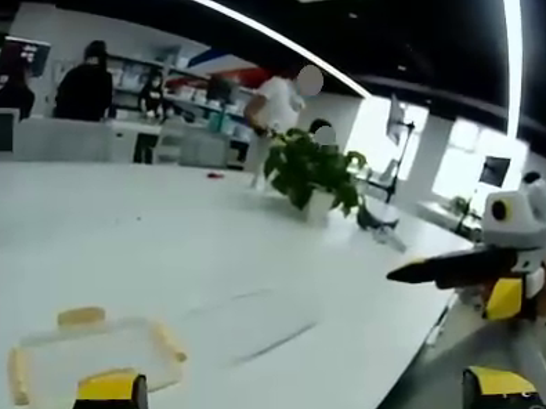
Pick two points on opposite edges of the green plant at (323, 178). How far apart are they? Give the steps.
Real size ≈ 31.2 cm
Edges: (268, 156), (357, 192)
Size in pixels = √((357 - 268)² + (192 - 156)²) = 96 px
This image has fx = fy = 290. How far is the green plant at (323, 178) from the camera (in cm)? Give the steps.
Distance from the camera = focal length · real size / size in pixels = 290 · 31.2 / 96 = 94.2 cm
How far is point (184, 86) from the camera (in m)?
4.412
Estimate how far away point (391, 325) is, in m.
0.502
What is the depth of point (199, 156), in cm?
263.9
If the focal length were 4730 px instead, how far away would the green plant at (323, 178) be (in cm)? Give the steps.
Distance from the camera = focal length · real size / size in pixels = 4730 · 31.2 / 96 = 1537.2 cm
